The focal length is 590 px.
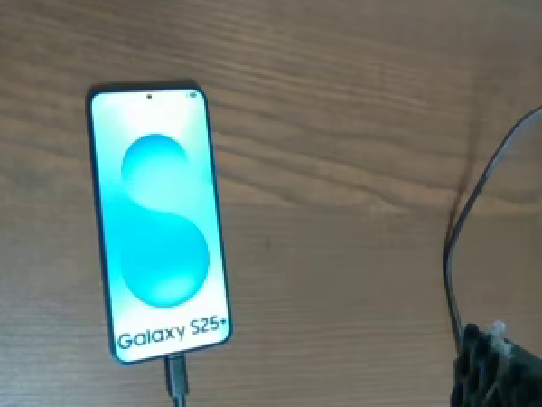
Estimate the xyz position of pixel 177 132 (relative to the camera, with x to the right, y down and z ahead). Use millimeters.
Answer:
(-57, -43, 349)

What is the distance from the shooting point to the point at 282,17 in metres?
0.404

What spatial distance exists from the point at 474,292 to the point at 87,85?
13.13 inches

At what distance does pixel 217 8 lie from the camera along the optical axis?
37.8cm

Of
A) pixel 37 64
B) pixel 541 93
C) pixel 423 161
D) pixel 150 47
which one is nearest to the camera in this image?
pixel 37 64

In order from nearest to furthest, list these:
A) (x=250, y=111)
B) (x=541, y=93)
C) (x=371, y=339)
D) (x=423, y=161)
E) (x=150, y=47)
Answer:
(x=150, y=47)
(x=250, y=111)
(x=371, y=339)
(x=423, y=161)
(x=541, y=93)

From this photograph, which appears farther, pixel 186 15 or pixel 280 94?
pixel 280 94

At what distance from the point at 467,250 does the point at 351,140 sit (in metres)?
0.135

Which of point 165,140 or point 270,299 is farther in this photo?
point 270,299

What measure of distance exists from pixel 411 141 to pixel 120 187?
233 mm

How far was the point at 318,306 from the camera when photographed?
0.409m

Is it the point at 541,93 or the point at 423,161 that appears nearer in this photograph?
the point at 423,161

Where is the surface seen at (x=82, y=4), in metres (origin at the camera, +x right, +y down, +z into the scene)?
(-0.112, -0.118, 0.331)

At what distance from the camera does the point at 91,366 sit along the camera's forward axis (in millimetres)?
328

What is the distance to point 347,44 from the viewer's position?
432 mm

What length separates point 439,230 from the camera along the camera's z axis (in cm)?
46.9

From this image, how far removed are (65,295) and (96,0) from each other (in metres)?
0.174

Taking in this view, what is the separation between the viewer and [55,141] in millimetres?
321

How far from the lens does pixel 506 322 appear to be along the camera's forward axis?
501 mm

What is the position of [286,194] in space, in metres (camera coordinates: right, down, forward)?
(0.009, -0.007, 0.399)

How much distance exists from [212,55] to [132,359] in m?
0.193

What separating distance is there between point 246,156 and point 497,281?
0.799 feet

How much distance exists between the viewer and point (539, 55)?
542 mm
